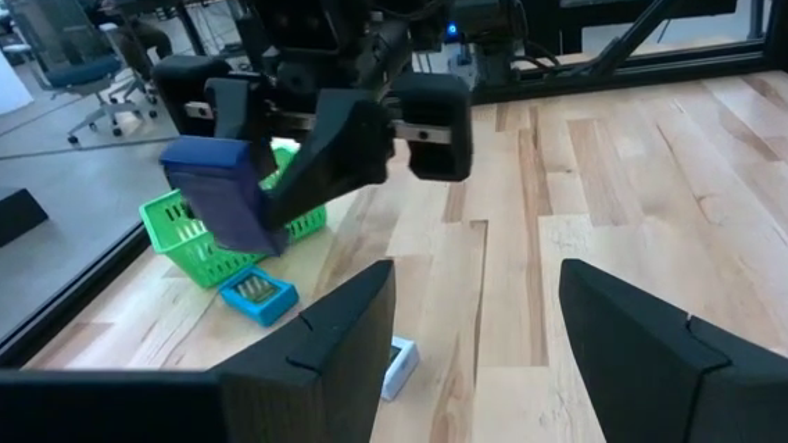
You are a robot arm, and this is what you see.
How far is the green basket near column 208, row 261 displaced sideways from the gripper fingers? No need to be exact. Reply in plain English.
The left/right gap between the gripper fingers and the green basket near column 208, row 261 measures 21 centimeters left.
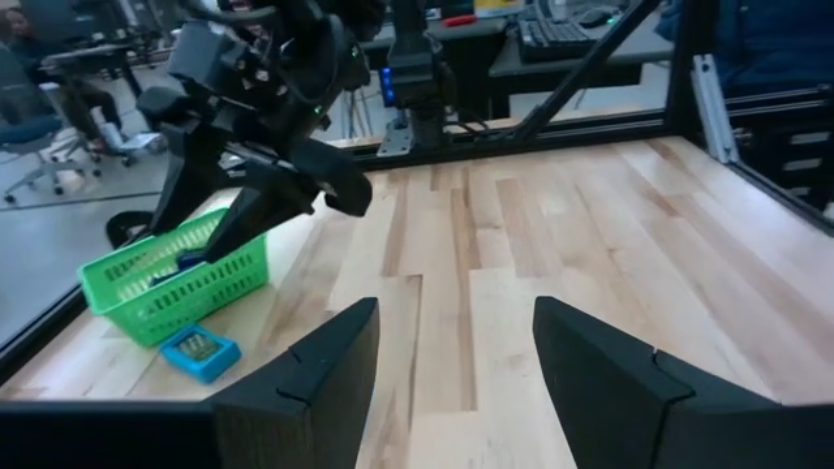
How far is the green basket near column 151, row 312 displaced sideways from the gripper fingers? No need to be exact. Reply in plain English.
The left/right gap between the gripper fingers and the green basket near column 151, row 312 measures 24 centimeters left.
